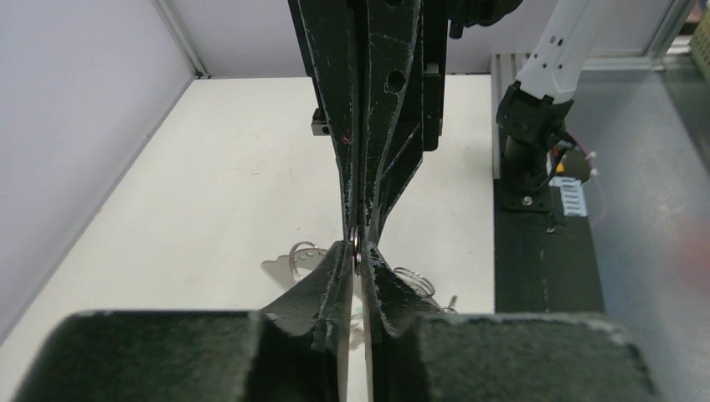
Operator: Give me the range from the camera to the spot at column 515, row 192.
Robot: Approximately 0.550 m.
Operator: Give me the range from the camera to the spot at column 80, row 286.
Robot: Roughly 0.581 m from the viewpoint.
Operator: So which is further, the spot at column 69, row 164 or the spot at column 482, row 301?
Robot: The spot at column 69, row 164 is further away.
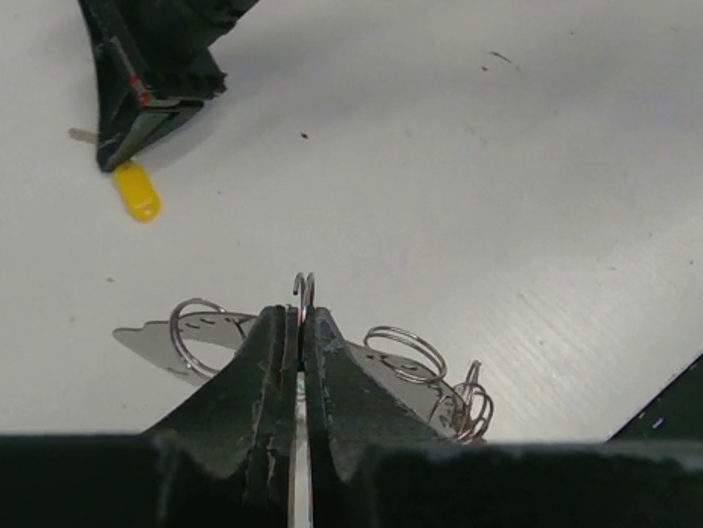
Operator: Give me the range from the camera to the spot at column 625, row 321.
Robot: Approximately 0.409 m.
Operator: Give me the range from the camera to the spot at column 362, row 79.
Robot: Roughly 0.478 m from the viewpoint.
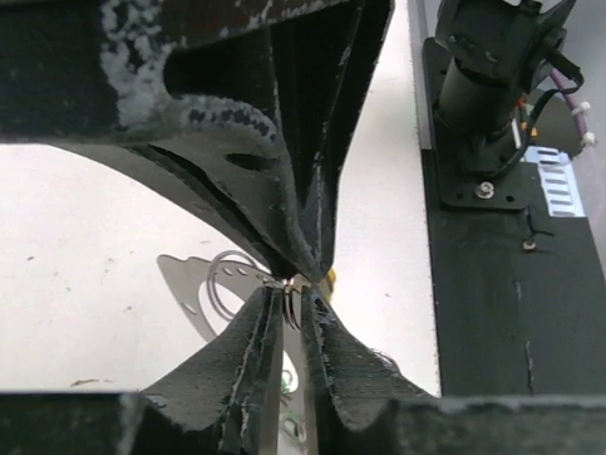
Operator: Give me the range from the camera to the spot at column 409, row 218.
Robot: Approximately 0.426 m.
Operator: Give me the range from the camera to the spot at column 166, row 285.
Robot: Roughly 0.387 m from the viewpoint.
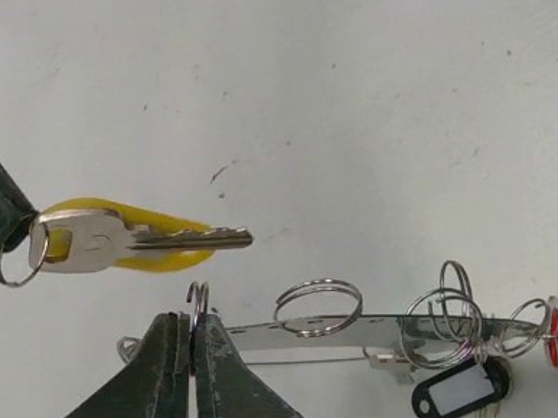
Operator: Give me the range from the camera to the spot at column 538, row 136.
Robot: Approximately 0.299 m.
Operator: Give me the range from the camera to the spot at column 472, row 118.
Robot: Roughly 0.321 m from the viewpoint.
